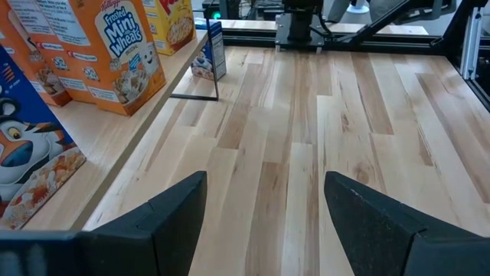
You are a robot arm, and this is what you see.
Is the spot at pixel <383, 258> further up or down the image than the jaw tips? Down.
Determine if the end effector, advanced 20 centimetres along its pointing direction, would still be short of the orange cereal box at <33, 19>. No.
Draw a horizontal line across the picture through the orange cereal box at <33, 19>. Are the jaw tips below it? Yes.
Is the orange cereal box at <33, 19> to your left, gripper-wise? Yes.
